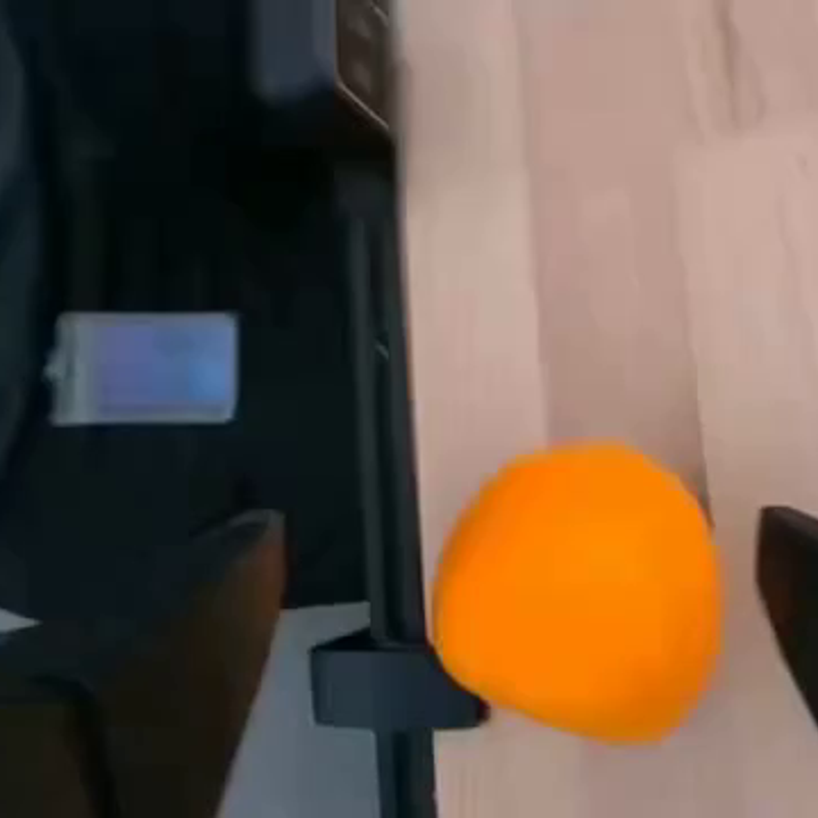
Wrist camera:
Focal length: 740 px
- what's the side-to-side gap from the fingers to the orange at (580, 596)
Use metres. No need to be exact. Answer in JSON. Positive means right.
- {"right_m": 0.02}
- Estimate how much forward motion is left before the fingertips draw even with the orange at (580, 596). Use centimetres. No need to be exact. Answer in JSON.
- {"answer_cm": 6}
